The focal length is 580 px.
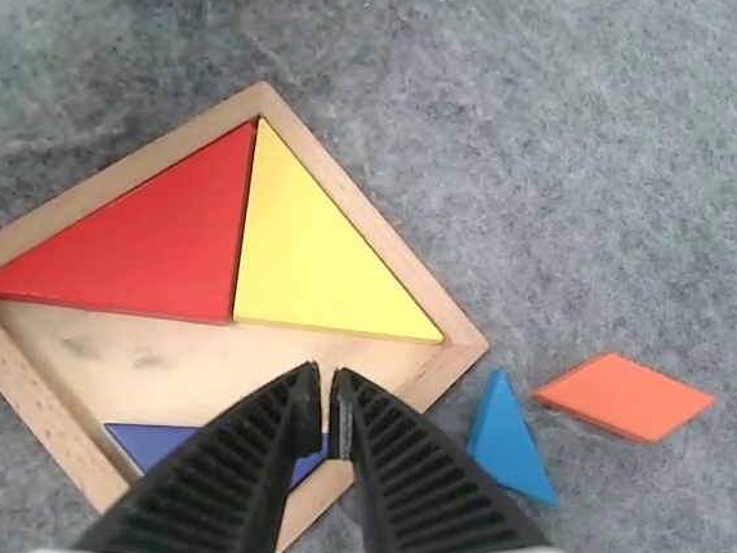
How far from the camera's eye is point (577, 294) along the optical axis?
223 millimetres

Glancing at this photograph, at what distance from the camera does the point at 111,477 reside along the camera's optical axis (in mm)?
154

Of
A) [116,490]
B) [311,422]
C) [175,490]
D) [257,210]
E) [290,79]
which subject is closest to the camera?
[175,490]

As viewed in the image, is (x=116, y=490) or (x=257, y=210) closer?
(x=116, y=490)

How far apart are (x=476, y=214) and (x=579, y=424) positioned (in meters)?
0.085

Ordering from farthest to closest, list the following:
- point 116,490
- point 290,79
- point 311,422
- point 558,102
point 558,102 → point 290,79 → point 116,490 → point 311,422

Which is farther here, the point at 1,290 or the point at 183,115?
the point at 183,115

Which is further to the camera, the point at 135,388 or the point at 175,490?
the point at 135,388

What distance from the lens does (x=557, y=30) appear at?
0.855 ft

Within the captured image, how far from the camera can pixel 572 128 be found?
0.247 metres

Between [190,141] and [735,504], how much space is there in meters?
0.234

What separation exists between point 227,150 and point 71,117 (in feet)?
0.164

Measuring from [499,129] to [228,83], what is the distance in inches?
4.19

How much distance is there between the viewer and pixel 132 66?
7.78 inches

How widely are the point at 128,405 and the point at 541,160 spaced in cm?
17.8

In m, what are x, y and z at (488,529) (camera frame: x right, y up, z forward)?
(0.018, -0.037, 0.085)

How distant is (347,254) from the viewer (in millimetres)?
191

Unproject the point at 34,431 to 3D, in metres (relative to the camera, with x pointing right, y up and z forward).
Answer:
(-0.089, -0.041, 0.153)

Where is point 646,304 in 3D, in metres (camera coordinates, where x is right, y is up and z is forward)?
(0.110, -0.011, 0.231)

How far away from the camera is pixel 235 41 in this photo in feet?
0.696

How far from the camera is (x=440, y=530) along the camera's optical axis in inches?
3.33

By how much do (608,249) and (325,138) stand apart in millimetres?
121

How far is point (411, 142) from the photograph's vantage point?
222 mm
